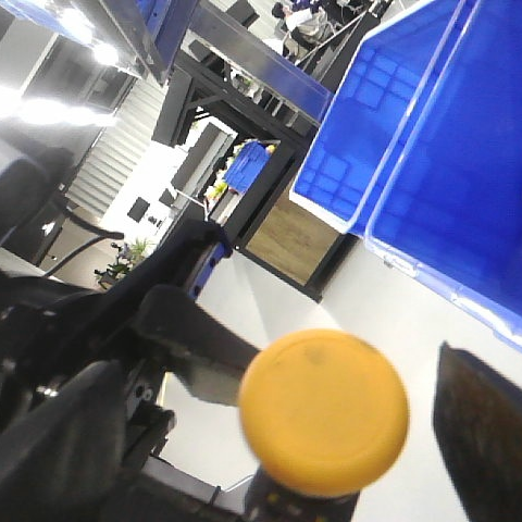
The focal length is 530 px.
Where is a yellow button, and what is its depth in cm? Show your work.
Pixel: (323, 399)
Opposite edges: (281, 339), (368, 484)
Apparent size = √((368 - 281)² + (484 - 339)²) = 169 px
Real size ≈ 3.4 cm
Depth = focal length · real size / apparent size = 530 · 3.4 / 169 = 10.7 cm
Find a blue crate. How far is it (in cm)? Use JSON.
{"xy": [451, 222], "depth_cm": 57.3}
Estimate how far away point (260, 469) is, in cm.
17.4
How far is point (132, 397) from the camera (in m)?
0.18
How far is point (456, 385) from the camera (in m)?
0.10
